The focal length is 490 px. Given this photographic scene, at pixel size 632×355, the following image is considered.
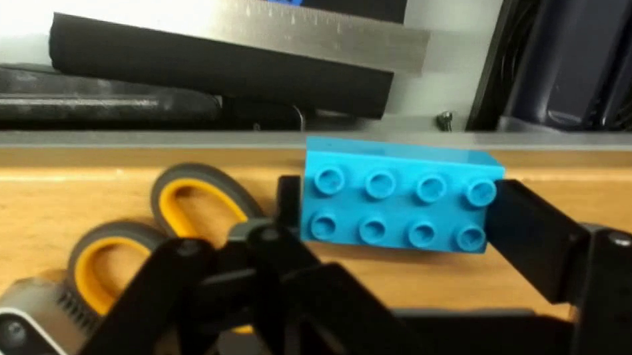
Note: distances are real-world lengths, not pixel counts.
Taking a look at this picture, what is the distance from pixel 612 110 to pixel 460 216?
21.9cm

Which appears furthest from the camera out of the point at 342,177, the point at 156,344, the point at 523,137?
the point at 523,137

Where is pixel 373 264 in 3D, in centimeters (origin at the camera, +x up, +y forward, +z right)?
(-3.5, 19.7, 2.3)

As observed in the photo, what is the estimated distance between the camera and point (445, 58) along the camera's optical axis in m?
0.34

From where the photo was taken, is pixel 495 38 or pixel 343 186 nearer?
pixel 343 186

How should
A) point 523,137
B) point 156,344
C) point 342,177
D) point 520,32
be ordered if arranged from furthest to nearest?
point 520,32
point 523,137
point 342,177
point 156,344

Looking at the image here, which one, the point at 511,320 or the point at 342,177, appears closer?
the point at 511,320

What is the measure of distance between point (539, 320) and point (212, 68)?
0.834 feet

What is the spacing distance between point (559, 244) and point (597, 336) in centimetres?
5.2

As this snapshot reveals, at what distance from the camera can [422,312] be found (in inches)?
3.84

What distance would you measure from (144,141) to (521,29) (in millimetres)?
251

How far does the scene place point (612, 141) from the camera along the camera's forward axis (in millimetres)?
235

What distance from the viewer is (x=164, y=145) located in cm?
20.5

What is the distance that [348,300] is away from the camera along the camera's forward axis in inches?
3.50

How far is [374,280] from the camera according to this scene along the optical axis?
20.0 centimetres

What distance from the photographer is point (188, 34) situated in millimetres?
297

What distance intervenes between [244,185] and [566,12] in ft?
0.76

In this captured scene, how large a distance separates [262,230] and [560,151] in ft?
0.50

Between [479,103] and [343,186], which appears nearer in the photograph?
[343,186]

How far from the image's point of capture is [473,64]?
0.35m

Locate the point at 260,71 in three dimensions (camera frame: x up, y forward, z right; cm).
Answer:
(6.6, 30.6, -3.5)

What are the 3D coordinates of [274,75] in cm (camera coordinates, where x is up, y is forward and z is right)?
(6.4, 30.7, -2.6)

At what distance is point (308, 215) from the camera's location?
15.7 cm
